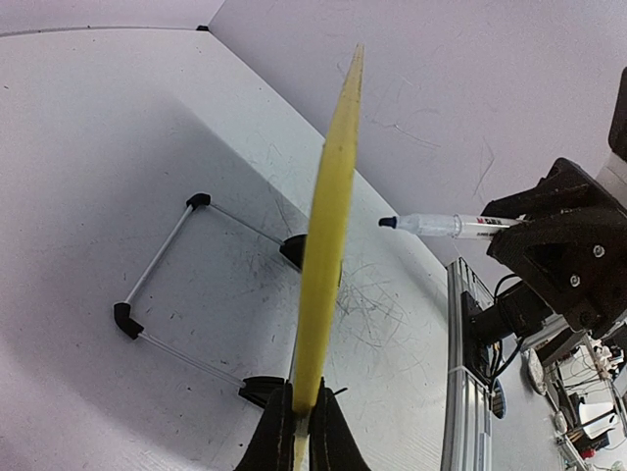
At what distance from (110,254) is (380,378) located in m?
0.284

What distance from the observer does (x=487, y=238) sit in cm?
13.1

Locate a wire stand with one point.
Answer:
(158, 254)

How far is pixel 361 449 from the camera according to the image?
9.81 inches

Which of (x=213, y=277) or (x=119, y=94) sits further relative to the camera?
(x=119, y=94)

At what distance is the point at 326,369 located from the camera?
28.8 centimetres

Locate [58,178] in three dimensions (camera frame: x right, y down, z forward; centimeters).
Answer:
(-19.7, -4.1, 21.4)

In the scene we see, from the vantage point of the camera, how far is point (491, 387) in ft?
1.463

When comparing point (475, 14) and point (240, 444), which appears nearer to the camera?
point (240, 444)

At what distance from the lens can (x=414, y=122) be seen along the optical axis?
58.3cm

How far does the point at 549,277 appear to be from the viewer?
0.144 metres

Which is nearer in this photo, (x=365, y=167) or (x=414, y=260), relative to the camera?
(x=414, y=260)

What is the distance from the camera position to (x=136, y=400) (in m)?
0.168

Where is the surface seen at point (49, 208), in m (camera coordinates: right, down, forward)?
(-0.189, -0.015, 0.197)

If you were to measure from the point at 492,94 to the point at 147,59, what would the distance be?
57.6 centimetres

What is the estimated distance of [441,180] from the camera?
611mm

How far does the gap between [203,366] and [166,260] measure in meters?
0.087

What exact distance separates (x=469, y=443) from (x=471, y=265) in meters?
0.411
